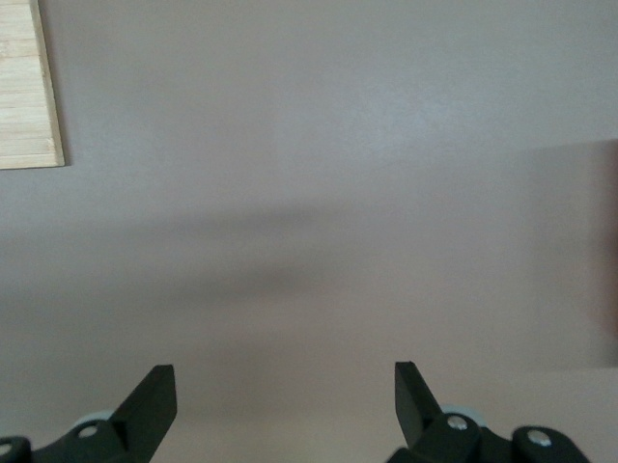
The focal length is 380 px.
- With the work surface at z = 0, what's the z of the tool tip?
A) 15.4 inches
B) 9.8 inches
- A)
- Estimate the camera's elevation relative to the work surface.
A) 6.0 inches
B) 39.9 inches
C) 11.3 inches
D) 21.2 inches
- D)
